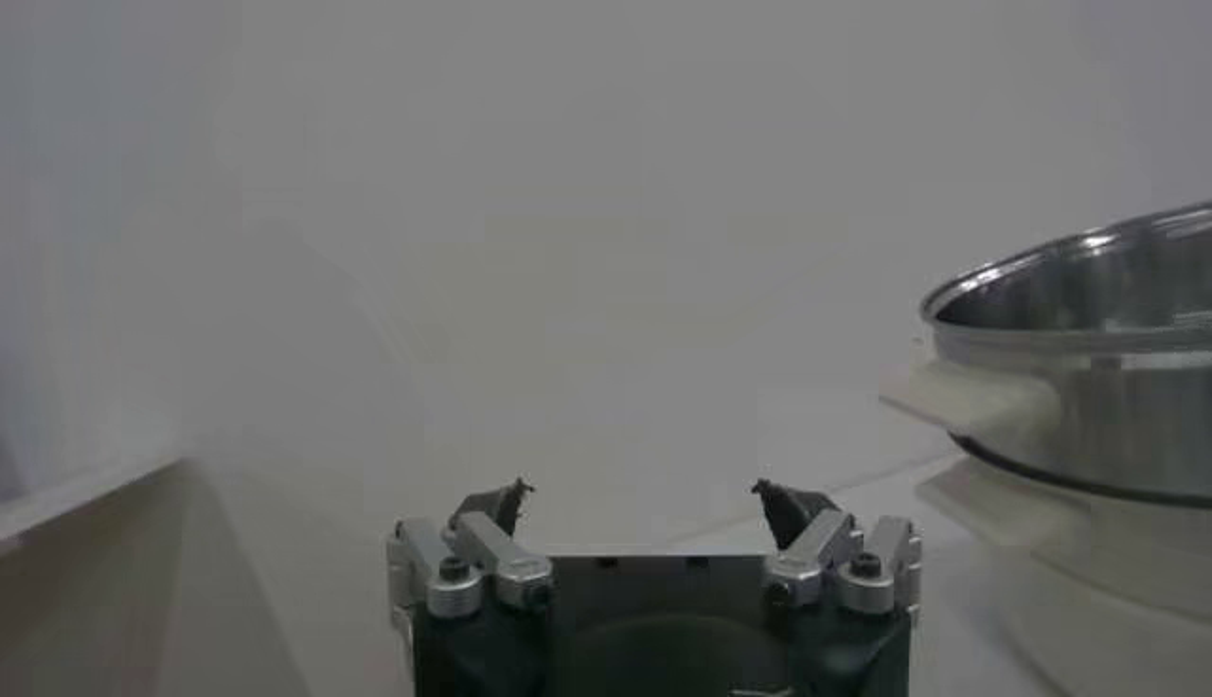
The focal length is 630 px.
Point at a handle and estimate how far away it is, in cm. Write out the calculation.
Pixel: (981, 402)
Edge pixels: (886, 385), (1057, 417)
Size in the image = sqrt((1057 - 886)**2 + (417 - 385)**2) = 174 px
Actual size ~ 8.5 cm
Depth = focal length * actual size / size in the image = 630 * 8.5 / 174 = 30.8 cm
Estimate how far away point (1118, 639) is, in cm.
29.3
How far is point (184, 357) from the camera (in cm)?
62.2
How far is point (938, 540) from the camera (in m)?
0.53
